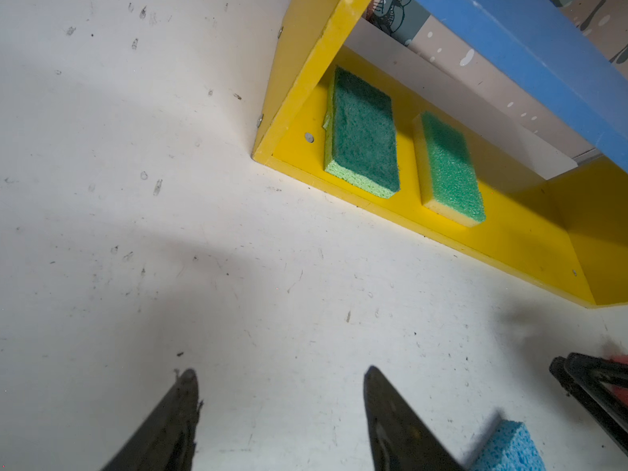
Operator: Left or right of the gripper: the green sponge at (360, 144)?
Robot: Right.
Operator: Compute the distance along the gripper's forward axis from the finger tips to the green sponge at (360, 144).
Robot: Approx. 174 mm.
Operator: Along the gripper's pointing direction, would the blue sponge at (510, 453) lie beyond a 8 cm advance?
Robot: No.
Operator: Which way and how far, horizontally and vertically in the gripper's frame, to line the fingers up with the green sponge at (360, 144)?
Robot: Right by 69 mm, up by 41 mm.
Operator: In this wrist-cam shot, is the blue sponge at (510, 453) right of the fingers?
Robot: Yes.
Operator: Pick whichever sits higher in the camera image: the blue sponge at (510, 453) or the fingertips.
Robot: The fingertips.
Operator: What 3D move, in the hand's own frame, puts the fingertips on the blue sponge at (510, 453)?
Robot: Right by 171 mm, down by 144 mm, forward by 45 mm.
